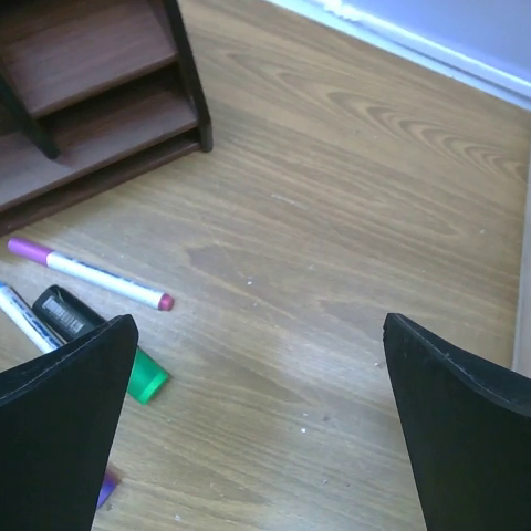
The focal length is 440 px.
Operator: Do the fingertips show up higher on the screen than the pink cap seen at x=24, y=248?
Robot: No.
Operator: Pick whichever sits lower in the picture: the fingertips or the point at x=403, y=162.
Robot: In the picture, the fingertips appear lower than the point at x=403, y=162.
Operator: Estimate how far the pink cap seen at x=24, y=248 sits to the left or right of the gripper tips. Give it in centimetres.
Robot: 17.2 cm left, more or less.
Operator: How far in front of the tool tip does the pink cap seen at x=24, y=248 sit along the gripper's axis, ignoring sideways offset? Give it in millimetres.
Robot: 130 mm or so.
